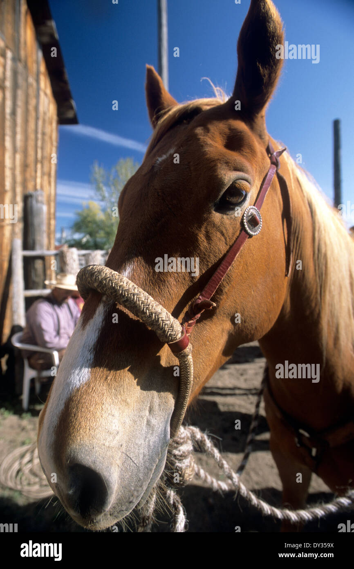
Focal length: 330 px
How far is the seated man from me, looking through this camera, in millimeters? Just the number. 3018
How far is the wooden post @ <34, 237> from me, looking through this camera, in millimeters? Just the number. 3723
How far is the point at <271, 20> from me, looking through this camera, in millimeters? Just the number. 1028
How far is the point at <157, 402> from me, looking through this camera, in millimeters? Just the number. 910
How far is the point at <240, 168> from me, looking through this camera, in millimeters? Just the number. 1020
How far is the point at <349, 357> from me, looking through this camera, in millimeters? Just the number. 1370
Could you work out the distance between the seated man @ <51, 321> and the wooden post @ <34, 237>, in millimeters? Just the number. 1208
